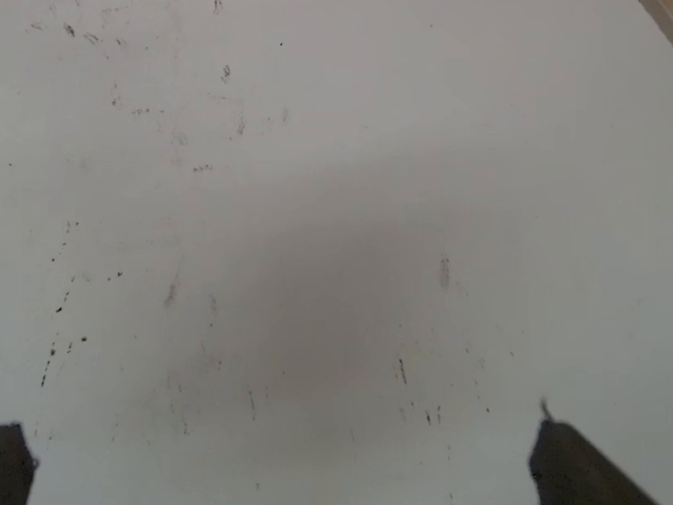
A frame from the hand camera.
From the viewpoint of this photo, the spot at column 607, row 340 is 26 cm away.
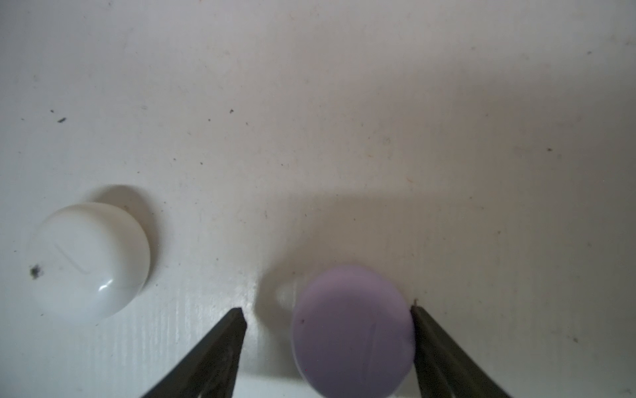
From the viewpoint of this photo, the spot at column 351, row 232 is 11 cm away.
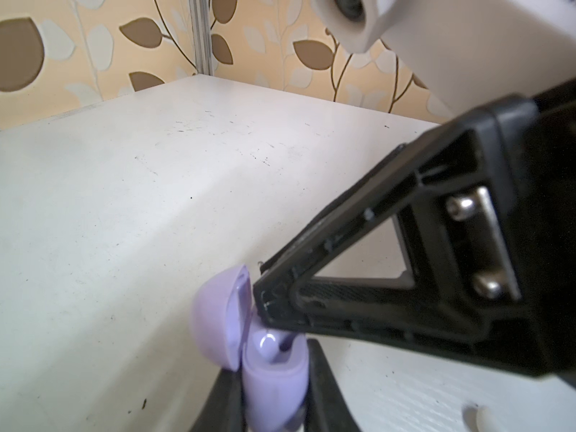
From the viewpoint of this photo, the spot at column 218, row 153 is 34 cm away.
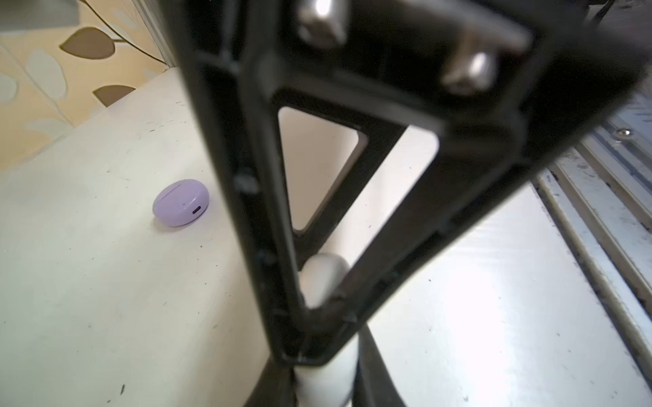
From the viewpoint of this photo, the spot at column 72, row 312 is 17 cm away.
